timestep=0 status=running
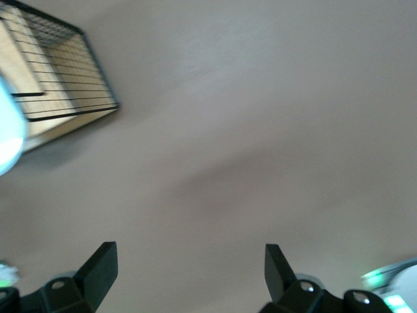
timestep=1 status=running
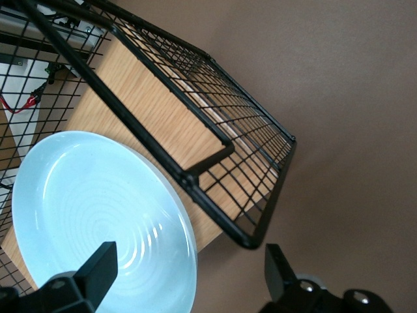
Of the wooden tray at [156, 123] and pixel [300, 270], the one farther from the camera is pixel [300, 270].
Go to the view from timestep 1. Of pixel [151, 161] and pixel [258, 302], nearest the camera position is pixel [151, 161].
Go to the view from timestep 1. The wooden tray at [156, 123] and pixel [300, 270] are 278 millimeters apart.
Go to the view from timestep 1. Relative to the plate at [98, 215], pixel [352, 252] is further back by 88 millimeters.
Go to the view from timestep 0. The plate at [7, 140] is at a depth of 366 millimeters.
